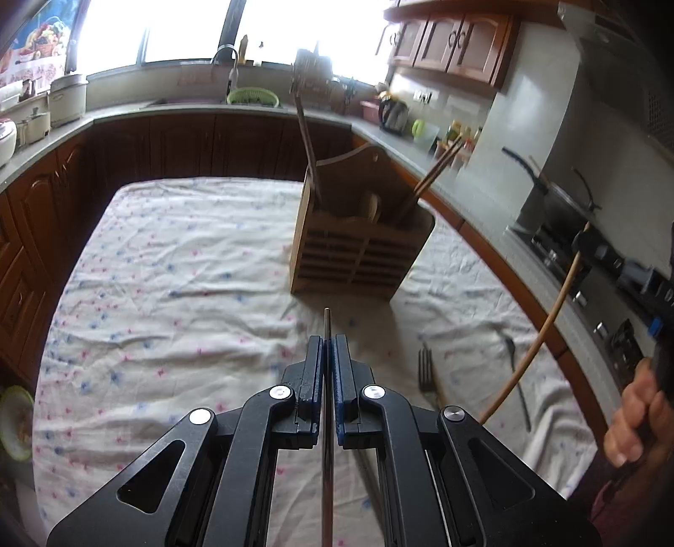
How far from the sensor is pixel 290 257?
1.195 feet

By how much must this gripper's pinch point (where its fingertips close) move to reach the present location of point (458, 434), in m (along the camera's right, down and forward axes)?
(0.036, 0.008, -0.077)

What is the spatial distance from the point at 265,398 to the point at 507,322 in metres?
0.47

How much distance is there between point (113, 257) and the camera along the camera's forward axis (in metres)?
0.28

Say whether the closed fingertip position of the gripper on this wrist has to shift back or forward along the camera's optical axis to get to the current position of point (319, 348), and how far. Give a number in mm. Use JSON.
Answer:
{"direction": "back", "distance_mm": 22}

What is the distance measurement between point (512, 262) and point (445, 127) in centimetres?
118.9

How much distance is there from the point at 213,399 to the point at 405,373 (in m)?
0.20

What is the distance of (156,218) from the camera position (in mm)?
361

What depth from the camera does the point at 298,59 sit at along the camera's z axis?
1.21 m

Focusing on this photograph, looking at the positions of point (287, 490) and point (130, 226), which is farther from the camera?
point (130, 226)

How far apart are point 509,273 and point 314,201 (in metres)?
0.54

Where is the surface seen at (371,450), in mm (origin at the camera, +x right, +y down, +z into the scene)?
(44, 162, 200)

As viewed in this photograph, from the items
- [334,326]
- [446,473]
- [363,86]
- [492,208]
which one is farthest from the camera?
[363,86]

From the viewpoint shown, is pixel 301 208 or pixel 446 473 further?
pixel 301 208

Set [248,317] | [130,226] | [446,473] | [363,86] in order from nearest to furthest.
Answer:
[446,473]
[248,317]
[130,226]
[363,86]

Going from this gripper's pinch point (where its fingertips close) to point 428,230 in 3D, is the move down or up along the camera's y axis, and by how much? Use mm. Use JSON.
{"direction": "up", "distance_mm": 87}

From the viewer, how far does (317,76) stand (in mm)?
1298

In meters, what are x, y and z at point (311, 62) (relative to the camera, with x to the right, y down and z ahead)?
(-0.078, -1.348, 1.231)

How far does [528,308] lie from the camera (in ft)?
1.50

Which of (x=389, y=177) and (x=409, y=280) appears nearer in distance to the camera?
(x=389, y=177)

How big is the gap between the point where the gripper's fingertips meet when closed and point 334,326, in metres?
0.17

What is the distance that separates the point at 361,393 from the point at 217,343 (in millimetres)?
206

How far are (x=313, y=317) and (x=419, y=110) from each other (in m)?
1.79

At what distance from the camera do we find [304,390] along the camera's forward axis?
80 mm

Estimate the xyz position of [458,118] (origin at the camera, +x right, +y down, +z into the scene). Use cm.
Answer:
(78.1, -91.5, 115.6)

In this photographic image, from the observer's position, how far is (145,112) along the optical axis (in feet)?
2.78

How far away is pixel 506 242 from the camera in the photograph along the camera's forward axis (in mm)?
540
